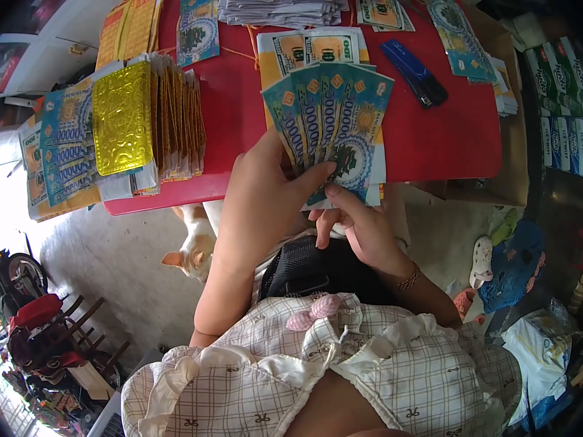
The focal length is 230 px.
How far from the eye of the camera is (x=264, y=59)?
0.20 metres

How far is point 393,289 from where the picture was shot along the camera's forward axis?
0.28m

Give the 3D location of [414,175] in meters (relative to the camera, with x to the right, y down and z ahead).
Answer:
(0.138, -0.049, 0.223)

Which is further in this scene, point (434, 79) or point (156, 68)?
point (434, 79)

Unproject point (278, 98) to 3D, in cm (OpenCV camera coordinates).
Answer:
(-0.9, -8.6, 14.6)

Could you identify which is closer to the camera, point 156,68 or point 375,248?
point 156,68

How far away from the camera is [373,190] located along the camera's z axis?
0.782ft

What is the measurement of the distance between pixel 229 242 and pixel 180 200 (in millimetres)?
137

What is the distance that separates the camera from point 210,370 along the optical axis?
0.560ft

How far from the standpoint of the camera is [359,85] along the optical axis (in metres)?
0.17

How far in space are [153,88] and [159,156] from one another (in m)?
0.06

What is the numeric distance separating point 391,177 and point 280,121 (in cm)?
14.0

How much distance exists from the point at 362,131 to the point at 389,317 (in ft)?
0.62

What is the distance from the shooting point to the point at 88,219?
2.883ft

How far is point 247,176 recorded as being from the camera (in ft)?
0.54

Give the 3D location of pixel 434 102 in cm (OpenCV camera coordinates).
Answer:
(15.5, -12.7, 18.3)

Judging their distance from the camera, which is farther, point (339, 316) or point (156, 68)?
point (339, 316)

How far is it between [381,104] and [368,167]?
0.07m

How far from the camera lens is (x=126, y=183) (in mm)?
152

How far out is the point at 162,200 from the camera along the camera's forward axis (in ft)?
0.87

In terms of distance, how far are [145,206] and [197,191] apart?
3.51 inches
